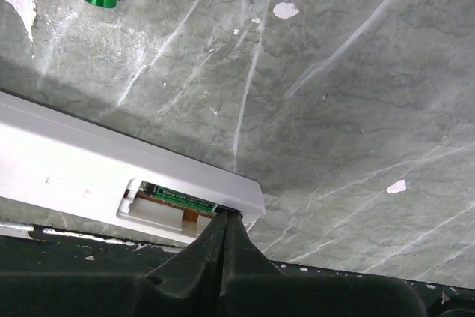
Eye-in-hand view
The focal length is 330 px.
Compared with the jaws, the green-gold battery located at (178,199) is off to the left.
